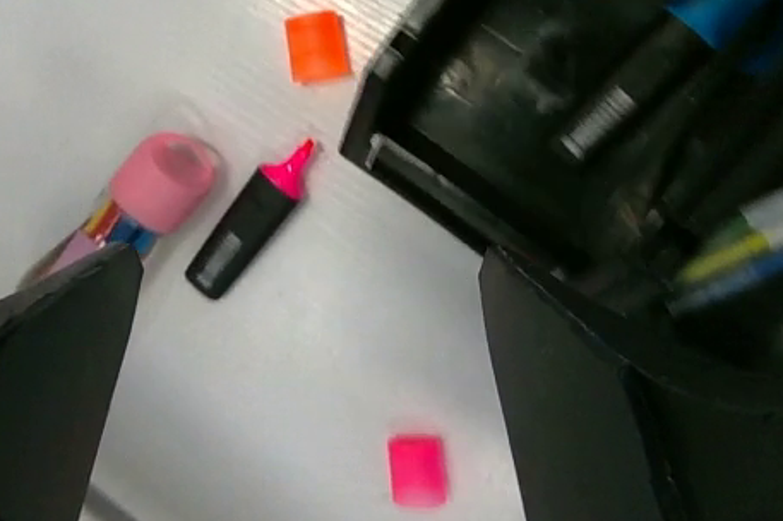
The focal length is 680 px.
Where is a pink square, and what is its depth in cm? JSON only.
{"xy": [417, 463], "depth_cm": 32.6}
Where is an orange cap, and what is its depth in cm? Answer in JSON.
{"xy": [314, 35], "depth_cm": 32.6}
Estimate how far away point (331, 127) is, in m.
0.335
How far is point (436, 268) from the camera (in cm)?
32.7
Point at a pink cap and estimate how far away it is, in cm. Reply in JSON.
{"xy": [170, 172], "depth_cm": 32.6}
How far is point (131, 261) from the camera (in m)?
0.144
